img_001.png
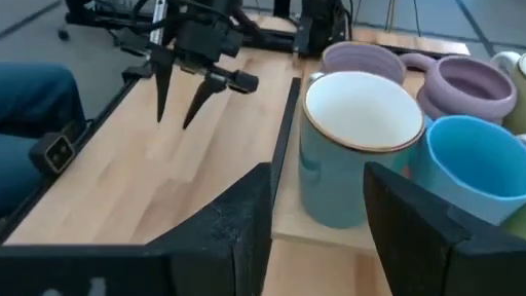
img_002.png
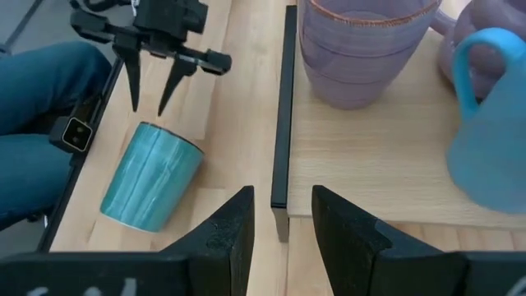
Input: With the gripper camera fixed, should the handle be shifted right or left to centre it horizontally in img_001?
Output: left
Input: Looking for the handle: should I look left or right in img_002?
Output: right
